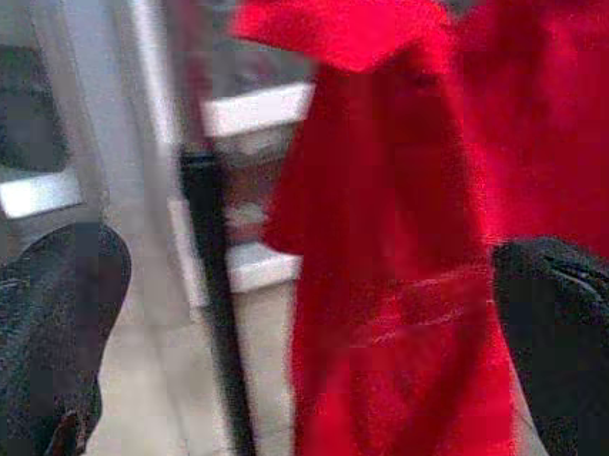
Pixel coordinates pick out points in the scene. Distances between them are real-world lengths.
The vector from pixel (226, 327) to pixel (23, 445) has a length of 35 cm.
Checking pixel (13, 271) against pixel (226, 327), the one with less depth is pixel (13, 271).
The distance between the lens and pixel (23, 445) is 6 cm.
Looking through the camera, pixel (548, 291) is about 8 cm away.
